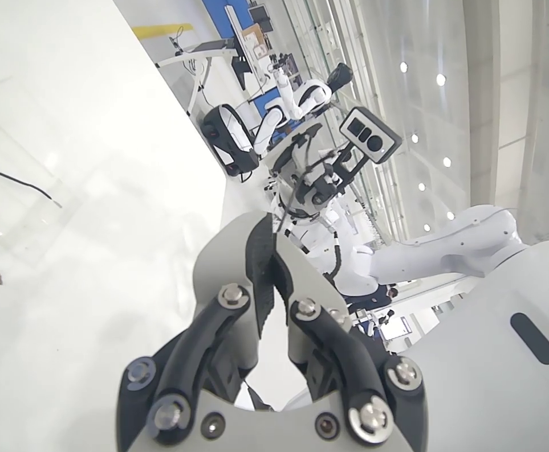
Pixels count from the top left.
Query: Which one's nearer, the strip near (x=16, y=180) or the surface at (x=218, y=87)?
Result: Should be the strip near (x=16, y=180).
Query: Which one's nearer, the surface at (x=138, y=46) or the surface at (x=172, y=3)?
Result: Should be the surface at (x=138, y=46).
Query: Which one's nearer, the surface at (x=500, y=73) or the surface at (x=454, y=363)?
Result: Should be the surface at (x=454, y=363).
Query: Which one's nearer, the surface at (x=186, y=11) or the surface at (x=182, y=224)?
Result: Should be the surface at (x=182, y=224).
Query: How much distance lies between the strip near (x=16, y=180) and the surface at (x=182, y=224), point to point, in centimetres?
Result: The distance is about 24cm.
